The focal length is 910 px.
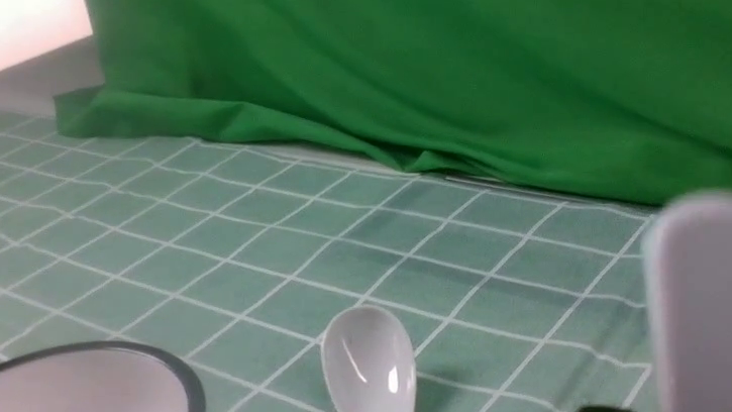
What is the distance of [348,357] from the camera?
0.37 m

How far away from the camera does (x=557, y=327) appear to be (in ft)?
1.30

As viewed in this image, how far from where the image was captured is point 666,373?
108mm

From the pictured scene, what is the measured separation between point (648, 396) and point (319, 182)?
27.7 cm

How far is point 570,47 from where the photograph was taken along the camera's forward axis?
48.6cm

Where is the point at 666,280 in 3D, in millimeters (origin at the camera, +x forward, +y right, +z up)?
(109, 36, -9)

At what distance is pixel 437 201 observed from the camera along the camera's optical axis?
522mm

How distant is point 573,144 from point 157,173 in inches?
11.11

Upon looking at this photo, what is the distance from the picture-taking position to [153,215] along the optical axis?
1.851 feet

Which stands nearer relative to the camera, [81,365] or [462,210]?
[81,365]

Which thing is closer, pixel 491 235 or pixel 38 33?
pixel 491 235

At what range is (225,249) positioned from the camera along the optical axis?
1.671ft

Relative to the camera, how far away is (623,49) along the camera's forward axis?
0.47 meters

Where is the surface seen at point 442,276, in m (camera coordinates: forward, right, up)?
(0.449, 0.038, -0.035)

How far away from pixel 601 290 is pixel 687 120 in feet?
0.35

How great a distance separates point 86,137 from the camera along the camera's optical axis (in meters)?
0.70

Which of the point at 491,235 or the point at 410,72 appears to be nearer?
the point at 491,235

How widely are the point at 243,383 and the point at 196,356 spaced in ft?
0.11

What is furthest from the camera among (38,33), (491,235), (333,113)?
(38,33)

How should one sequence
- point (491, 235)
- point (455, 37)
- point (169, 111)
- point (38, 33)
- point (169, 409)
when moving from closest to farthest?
point (169, 409) < point (491, 235) < point (455, 37) < point (169, 111) < point (38, 33)

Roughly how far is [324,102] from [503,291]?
0.23 meters

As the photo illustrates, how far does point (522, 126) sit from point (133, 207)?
0.807 feet

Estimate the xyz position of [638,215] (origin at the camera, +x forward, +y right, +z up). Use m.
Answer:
(0.473, 0.141, -0.005)
